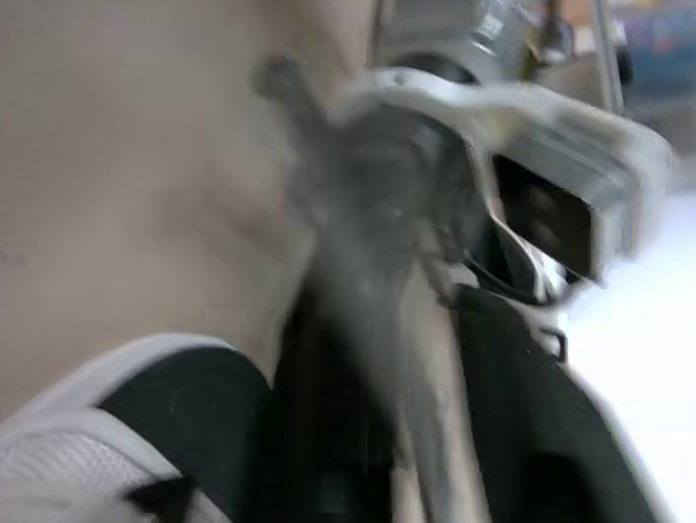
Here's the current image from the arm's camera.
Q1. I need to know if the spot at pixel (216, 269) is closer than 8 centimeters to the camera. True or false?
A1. false

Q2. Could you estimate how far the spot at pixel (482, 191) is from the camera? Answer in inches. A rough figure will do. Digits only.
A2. 6

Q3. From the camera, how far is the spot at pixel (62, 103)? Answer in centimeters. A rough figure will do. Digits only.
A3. 12

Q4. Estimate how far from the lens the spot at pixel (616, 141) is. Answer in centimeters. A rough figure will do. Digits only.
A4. 12

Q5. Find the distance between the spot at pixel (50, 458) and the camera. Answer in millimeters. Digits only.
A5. 67

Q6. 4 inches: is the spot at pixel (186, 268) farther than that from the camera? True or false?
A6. true

